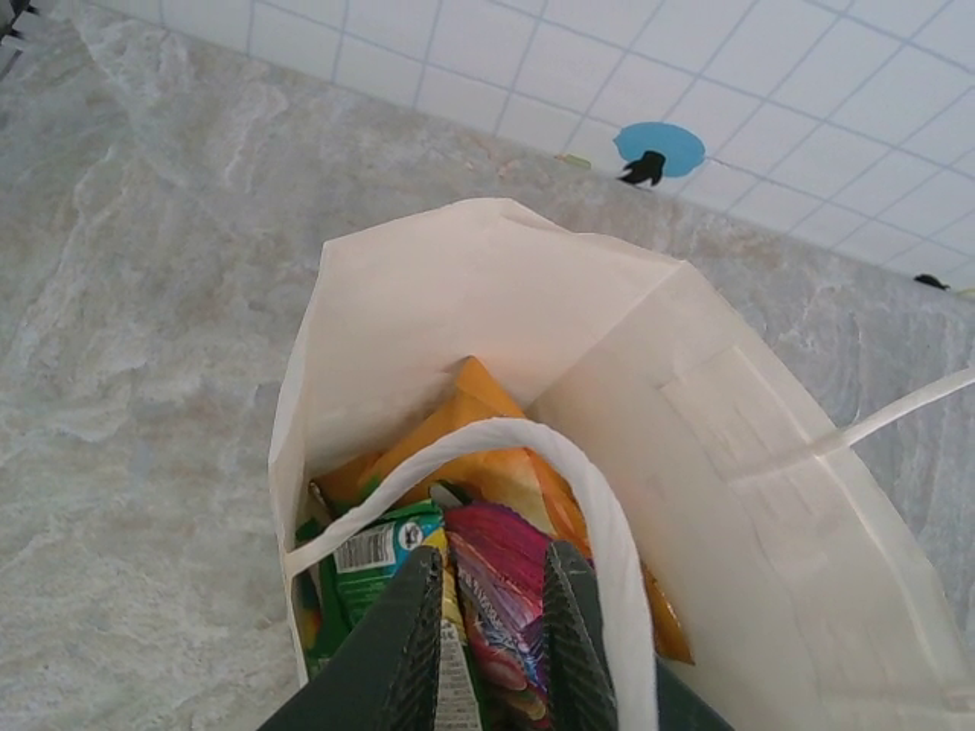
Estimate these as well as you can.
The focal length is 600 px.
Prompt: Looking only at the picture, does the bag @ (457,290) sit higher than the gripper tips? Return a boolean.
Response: true

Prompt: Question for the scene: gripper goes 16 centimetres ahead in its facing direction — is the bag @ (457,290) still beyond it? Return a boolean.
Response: false

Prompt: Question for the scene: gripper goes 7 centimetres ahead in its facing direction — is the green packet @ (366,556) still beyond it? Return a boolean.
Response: true

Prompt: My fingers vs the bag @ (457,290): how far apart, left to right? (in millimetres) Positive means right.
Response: -11

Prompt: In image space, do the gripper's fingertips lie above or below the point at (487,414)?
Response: below

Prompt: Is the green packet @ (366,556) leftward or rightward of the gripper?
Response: left

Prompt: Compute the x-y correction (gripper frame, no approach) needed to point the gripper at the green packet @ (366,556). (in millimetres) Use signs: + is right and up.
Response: -53, -117

